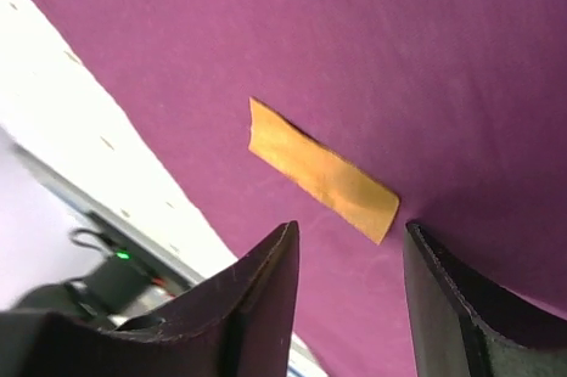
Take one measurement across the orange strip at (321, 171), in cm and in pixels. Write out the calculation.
Physical size ≈ 5.7 cm
Edge pixels: (251, 119), (392, 223)
Size in pixels = √((392 − 251)² + (223 − 119)²) = 175 px
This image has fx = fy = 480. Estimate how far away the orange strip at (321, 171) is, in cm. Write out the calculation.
Distance = focal length × physical size / size in pixels = 480 × 5.7 / 175 = 15.6 cm
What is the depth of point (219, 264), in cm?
35.9
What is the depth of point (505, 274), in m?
0.128
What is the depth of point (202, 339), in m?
0.062
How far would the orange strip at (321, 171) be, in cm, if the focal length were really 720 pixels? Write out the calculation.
Distance = focal length × physical size / size in pixels = 720 × 5.7 / 175 = 23.5 cm
